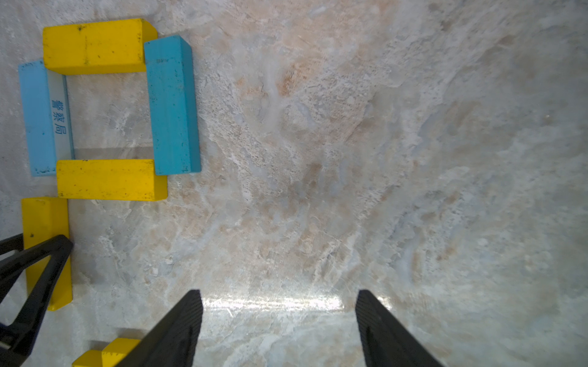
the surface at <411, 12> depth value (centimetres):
13.1
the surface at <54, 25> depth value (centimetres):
17.9
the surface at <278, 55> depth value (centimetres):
14.7
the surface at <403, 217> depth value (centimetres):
13.8
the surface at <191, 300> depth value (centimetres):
8.6
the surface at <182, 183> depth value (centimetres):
16.5
